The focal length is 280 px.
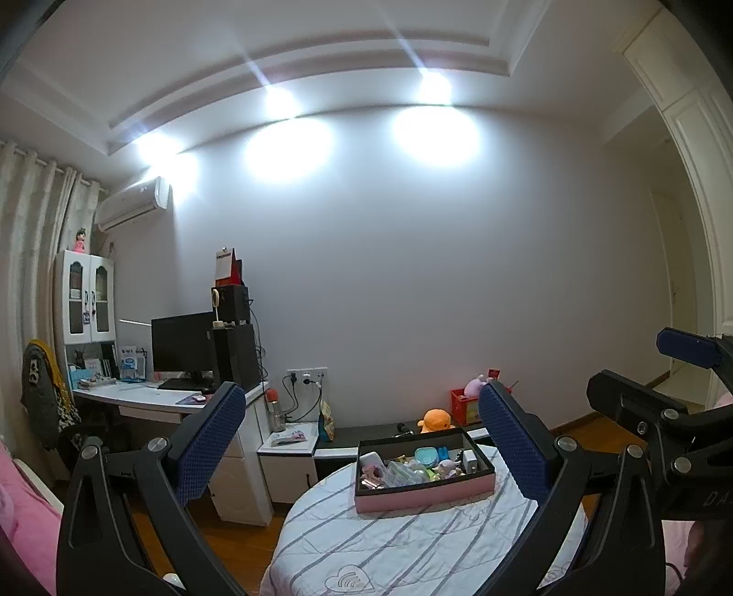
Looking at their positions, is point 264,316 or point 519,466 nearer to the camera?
point 519,466

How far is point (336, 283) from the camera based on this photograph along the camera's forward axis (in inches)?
64.60

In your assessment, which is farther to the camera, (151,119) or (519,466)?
(151,119)

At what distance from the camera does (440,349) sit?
161.0 cm

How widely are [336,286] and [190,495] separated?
5.200 ft

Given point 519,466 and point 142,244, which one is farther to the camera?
point 142,244

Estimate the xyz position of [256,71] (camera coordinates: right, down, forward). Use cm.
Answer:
(-63.7, -142.1, 121.8)

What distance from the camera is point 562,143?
165.4 cm

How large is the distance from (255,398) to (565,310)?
206.8 cm

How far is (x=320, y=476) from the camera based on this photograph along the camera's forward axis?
124.2cm

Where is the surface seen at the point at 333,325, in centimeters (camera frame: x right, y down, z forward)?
(-15.3, 13.5, 163.0)

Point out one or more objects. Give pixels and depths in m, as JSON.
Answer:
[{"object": "round table", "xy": [366, 540], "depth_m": 0.346}, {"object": "teal case", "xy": [427, 455], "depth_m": 0.573}, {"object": "pink box", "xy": [423, 477], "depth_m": 0.478}, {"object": "white charger", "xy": [469, 460], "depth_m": 0.508}]

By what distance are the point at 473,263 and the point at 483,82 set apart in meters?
1.327

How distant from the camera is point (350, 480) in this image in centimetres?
55.5

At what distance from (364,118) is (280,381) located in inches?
72.96

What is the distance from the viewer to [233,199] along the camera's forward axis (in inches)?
66.51

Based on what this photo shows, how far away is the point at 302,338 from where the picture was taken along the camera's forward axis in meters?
1.630

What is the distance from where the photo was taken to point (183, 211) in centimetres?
170.3
